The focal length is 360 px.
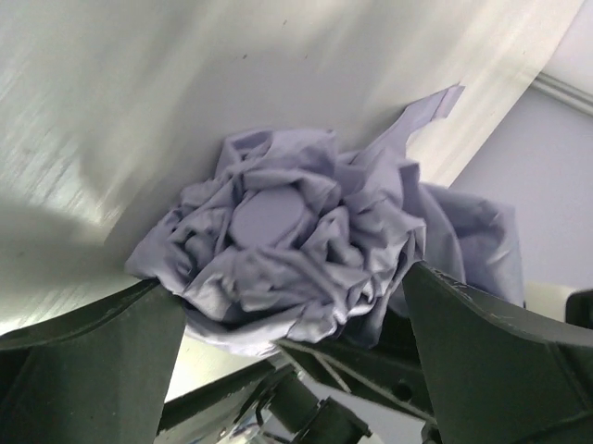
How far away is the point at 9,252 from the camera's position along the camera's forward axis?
0.09 meters

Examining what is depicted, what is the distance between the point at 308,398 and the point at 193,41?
1.692 ft

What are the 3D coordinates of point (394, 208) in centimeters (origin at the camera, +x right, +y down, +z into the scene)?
(3.6, -0.4, 13.6)

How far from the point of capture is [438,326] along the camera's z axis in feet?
0.35

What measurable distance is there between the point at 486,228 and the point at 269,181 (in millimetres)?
109

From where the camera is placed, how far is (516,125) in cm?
80.8

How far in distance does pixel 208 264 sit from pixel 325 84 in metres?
0.09

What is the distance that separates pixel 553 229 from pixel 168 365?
859 mm

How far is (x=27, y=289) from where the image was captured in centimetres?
9.5

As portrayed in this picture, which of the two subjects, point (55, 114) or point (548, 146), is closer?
point (55, 114)

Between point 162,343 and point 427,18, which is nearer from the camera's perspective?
point 162,343

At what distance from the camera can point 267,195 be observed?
12.3 cm

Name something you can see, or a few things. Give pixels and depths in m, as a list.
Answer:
- canopy (278,250): 0.117 m

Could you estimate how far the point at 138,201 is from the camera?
10.8cm

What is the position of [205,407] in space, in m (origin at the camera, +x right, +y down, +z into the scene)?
(-0.084, 0.169, 0.317)

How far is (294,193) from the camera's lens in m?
0.12

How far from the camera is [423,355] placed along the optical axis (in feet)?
0.40

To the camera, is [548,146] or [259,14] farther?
[548,146]
